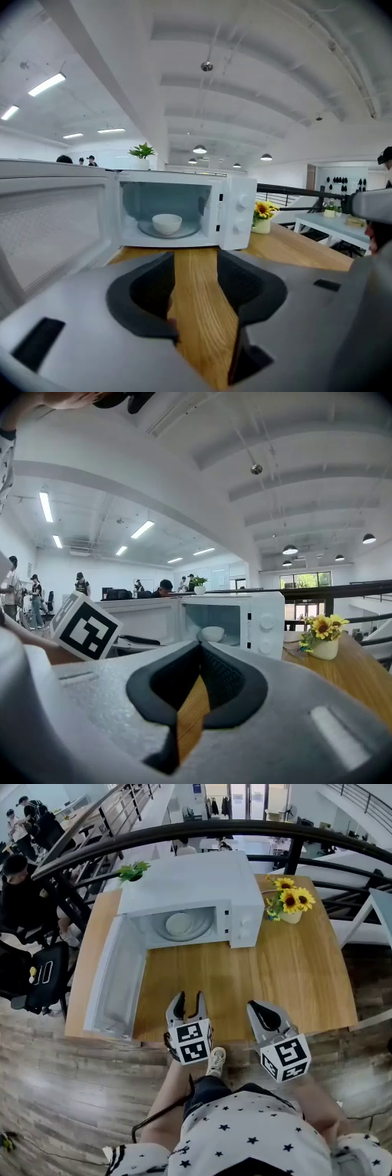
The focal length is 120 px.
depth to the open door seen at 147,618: 0.43 m
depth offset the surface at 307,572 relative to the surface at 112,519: 1.05 m
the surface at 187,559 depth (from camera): 6.52 m
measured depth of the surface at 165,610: 0.49 m
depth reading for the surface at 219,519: 2.49 m
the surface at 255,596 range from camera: 0.33 m
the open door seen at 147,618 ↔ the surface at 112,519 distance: 4.68 m
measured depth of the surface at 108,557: 5.10 m
